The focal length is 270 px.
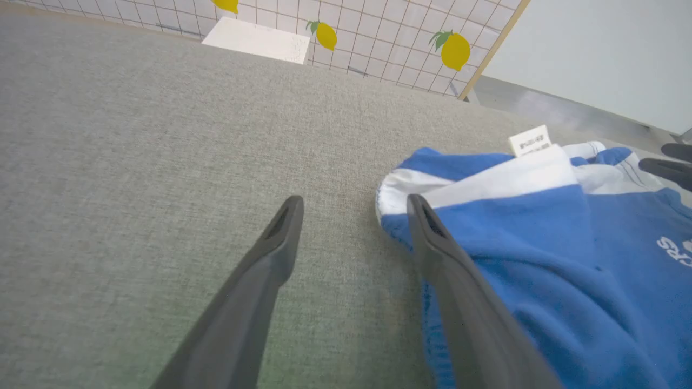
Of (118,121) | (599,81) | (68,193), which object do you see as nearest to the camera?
(68,193)

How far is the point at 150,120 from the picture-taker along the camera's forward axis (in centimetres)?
14.9

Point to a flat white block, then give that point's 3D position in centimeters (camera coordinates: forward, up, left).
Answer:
(253,38), at (61.1, 34.0, 21.2)

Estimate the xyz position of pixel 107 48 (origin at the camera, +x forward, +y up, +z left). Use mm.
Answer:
(184, 99, 173)

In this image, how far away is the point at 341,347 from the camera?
0.103 metres

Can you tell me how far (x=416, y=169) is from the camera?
0.123 m

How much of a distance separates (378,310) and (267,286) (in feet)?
0.199

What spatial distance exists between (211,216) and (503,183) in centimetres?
13.2

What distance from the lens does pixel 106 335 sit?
3.48 inches

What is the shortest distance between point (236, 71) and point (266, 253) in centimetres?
17.1

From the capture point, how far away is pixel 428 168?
0.401 ft

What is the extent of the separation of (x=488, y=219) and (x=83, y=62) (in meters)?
0.262

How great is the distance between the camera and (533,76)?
2.916 ft

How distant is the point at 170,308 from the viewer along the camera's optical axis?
9.8 cm

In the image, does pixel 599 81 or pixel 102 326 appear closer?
pixel 102 326

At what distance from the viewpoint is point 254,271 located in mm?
72

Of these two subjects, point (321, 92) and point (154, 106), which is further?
point (321, 92)

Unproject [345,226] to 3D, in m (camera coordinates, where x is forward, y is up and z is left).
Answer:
(0.134, -0.022, 0.000)
